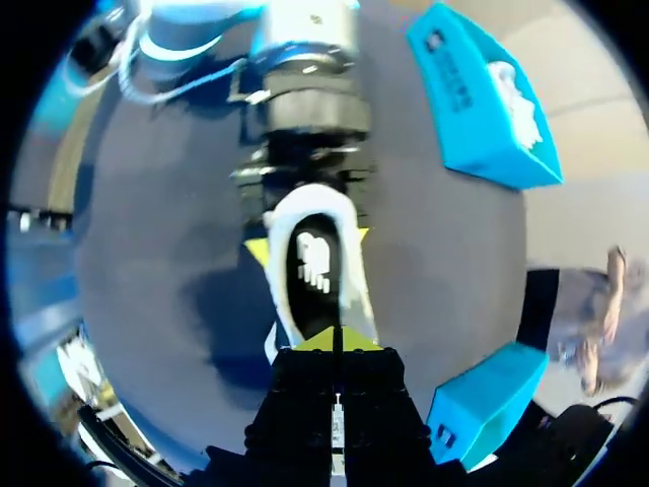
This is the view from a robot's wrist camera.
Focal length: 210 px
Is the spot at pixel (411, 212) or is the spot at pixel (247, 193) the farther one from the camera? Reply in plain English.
The spot at pixel (411, 212) is further.

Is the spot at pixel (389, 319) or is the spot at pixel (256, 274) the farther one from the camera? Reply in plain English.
The spot at pixel (389, 319) is further.

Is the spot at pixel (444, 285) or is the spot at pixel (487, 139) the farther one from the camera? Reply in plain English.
The spot at pixel (444, 285) is further.

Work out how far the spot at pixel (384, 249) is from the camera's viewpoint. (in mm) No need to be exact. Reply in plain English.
275 millimeters from the camera.

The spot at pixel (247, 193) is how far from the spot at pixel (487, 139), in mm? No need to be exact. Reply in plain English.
It comes to 298 millimeters.

